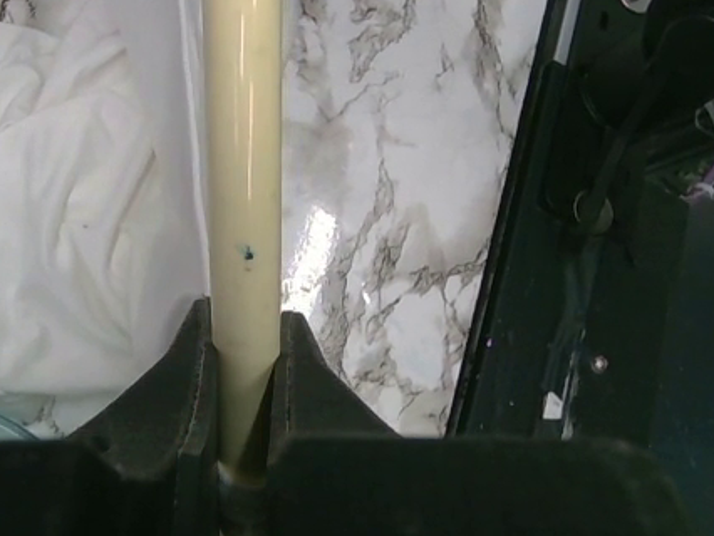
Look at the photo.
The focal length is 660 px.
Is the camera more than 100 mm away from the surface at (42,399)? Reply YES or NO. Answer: YES.
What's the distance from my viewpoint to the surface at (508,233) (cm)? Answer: I'd estimate 41.9 cm.
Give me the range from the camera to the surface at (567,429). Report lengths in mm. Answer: Its depth is about 405 mm.
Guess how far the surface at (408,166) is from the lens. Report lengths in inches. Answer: Its depth is about 15.7 in.
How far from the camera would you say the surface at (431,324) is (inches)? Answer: 15.2 in or so.
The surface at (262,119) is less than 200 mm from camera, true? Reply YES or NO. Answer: YES.
